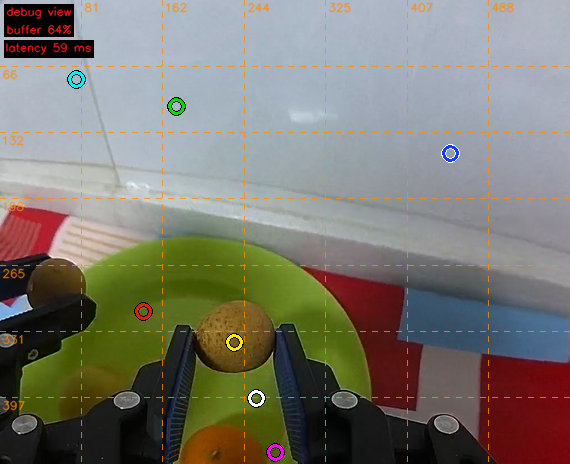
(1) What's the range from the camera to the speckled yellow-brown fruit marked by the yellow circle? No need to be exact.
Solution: approx. 104 millimeters
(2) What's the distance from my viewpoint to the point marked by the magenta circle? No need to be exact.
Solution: approx. 157 millimeters
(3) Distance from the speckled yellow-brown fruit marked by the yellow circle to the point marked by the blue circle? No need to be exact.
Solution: approx. 160 millimeters
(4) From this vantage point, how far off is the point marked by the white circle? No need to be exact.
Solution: approx. 181 millimeters
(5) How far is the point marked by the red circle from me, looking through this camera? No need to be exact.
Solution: approx. 218 millimeters
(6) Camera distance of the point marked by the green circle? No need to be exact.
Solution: approx. 205 millimeters
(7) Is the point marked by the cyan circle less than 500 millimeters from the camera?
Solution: yes
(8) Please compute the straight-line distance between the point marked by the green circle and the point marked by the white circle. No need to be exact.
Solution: approx. 186 millimeters
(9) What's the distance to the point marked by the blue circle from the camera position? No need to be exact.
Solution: approx. 184 millimeters
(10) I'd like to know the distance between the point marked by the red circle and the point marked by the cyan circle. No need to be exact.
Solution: approx. 175 millimeters
